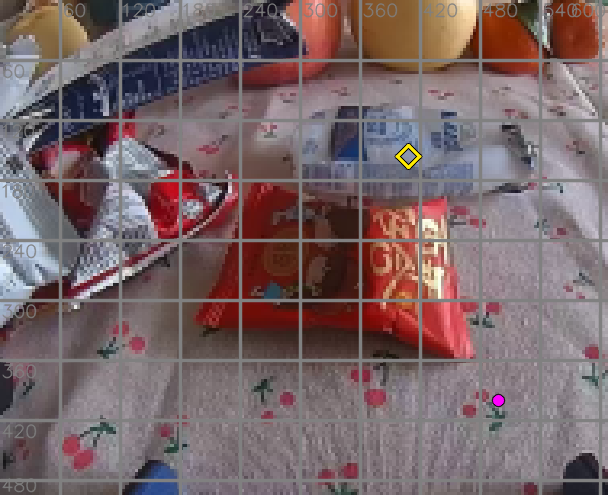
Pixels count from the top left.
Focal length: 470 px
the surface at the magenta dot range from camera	12 cm
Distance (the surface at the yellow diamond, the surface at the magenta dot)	9 cm
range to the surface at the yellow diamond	17 cm
